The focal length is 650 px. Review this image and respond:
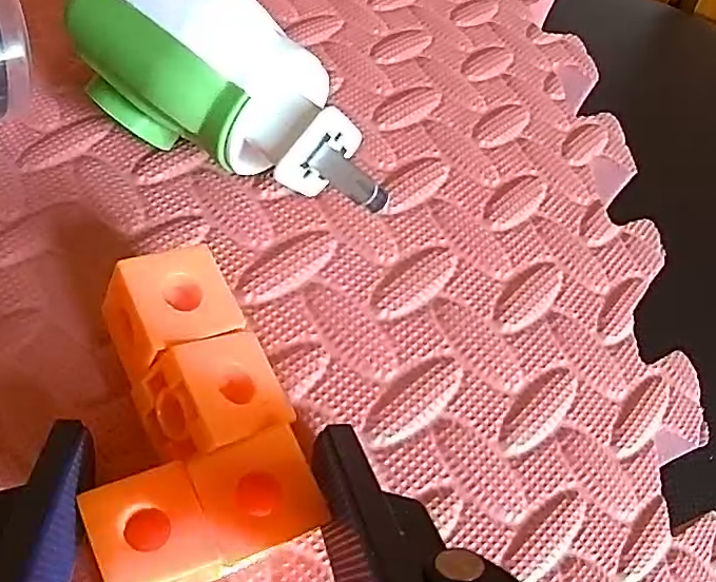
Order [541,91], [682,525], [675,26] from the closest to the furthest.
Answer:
[682,525] < [541,91] < [675,26]

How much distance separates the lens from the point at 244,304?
5.71 inches

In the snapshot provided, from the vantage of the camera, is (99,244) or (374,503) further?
(99,244)

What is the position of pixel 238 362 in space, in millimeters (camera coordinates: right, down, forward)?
(-21, 13, 116)

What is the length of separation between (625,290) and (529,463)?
0.208ft

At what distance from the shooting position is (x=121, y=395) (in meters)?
0.127

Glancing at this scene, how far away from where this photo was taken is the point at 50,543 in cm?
8.0

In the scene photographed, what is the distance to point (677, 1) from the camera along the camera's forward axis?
0.399 m

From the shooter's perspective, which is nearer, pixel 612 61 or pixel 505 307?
pixel 505 307

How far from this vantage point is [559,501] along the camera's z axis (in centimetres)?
13.8

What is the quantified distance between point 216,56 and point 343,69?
0.259 ft

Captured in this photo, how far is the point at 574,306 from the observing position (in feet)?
0.553

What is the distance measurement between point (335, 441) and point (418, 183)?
8.9 centimetres

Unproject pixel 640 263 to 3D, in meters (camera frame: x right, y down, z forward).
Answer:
(0.086, -0.007, 0.183)

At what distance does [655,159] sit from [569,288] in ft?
0.282

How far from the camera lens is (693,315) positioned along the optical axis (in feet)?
0.593

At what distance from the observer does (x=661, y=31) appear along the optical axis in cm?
30.7

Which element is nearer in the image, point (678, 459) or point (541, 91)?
point (678, 459)

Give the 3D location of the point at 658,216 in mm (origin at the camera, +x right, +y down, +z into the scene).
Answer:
(102, -23, 201)

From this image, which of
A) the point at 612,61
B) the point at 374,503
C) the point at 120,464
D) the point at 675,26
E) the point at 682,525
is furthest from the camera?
the point at 675,26

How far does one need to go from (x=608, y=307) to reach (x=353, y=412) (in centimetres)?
8.1

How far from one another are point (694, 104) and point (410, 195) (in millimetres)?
181

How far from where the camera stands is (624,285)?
17.7cm
